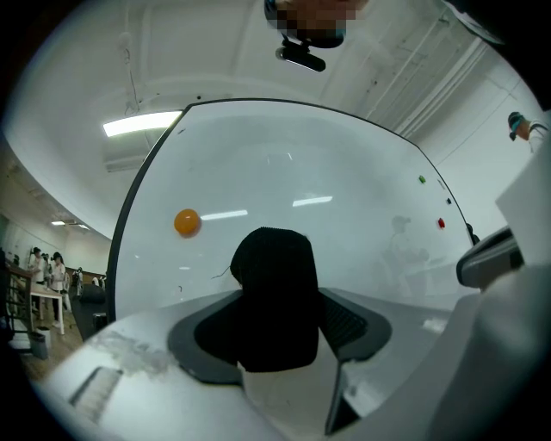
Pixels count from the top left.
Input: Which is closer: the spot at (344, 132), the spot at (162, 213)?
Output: The spot at (162, 213) sits closer.
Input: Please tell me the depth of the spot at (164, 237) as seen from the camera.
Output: The camera is 121 mm from the spot at (164, 237).
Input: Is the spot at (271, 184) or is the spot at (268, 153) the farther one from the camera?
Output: My answer is the spot at (268, 153).
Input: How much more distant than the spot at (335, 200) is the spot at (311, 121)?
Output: Something like 108 mm.
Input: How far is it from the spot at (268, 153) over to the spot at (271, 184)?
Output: Around 68 mm.
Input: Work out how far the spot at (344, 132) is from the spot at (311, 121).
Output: Somewhere around 93 mm.
